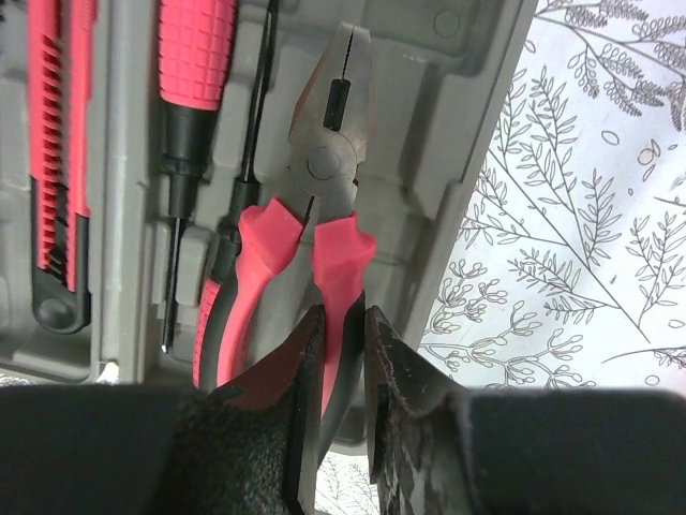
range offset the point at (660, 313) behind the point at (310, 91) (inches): 2.4
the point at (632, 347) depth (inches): 7.5
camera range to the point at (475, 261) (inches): 7.1
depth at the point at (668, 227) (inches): 6.7
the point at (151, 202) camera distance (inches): 6.2
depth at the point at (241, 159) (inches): 6.1
